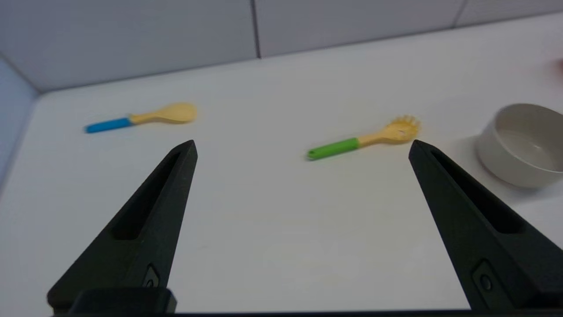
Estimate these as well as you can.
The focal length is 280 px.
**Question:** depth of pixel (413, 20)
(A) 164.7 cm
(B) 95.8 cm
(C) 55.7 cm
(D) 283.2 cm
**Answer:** (C)

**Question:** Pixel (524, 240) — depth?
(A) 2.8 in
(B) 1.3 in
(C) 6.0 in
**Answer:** (A)

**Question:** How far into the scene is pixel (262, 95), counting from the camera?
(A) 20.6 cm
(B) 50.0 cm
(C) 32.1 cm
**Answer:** (B)

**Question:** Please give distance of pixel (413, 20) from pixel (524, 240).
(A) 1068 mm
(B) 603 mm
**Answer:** (B)

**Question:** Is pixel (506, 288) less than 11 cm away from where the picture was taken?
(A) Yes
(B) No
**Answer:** (A)

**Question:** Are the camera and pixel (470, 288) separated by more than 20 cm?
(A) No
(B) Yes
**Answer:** (A)

